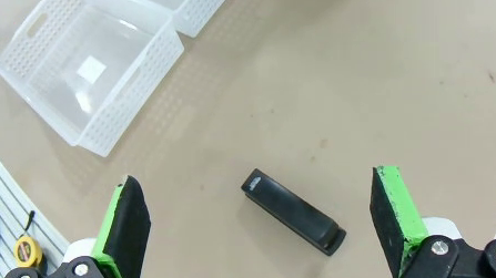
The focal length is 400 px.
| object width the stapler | 32 mm |
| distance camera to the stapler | 390 mm |
